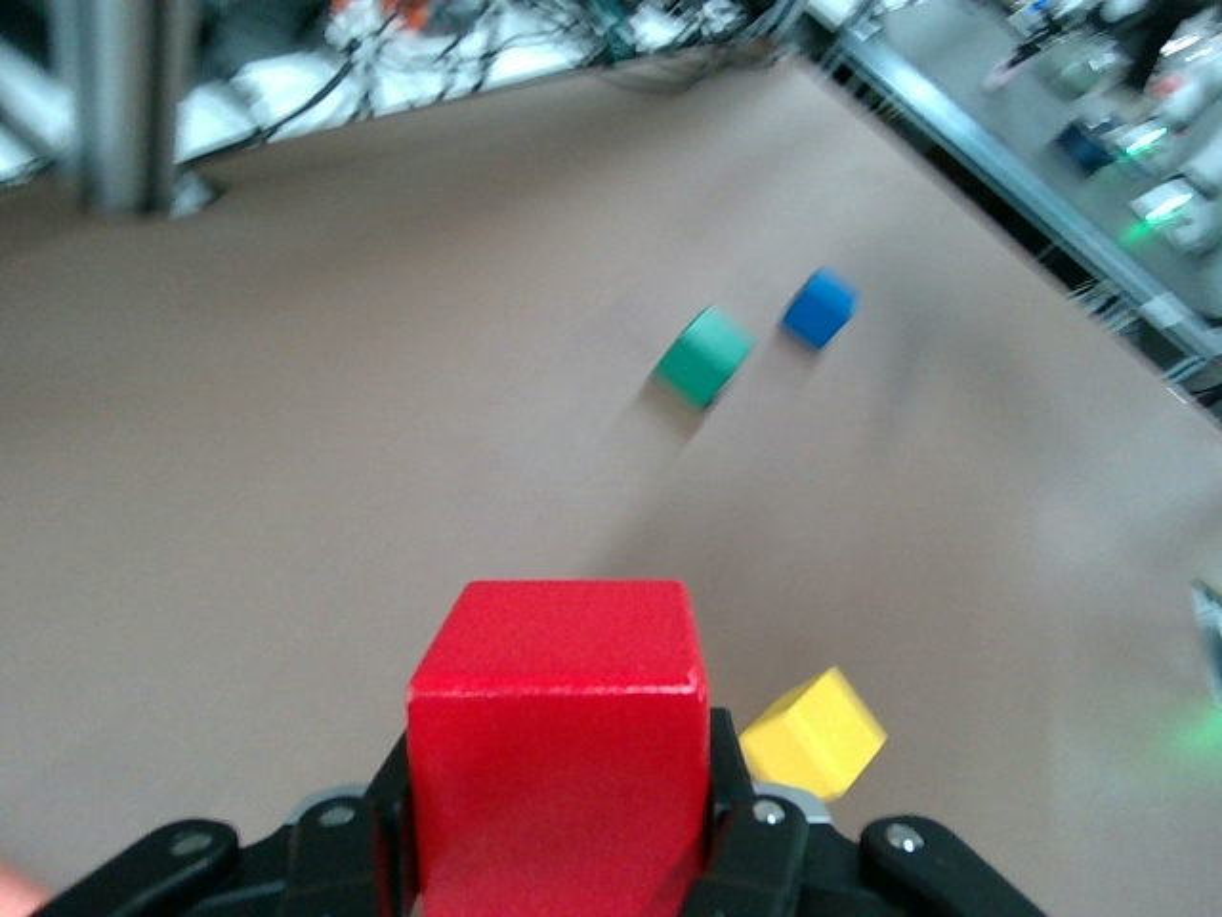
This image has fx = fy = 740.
(1) Which of the small solid blue cube and the red block is at the front, depth-wise?
Solution: The red block
(2) How much jaw opening does the small solid blue cube require? [m]
Solution: 0.070 m
(3) What's the spatial distance between the red block at 558,696 and the small solid blue cube at 821,310? [m]
Solution: 0.647 m
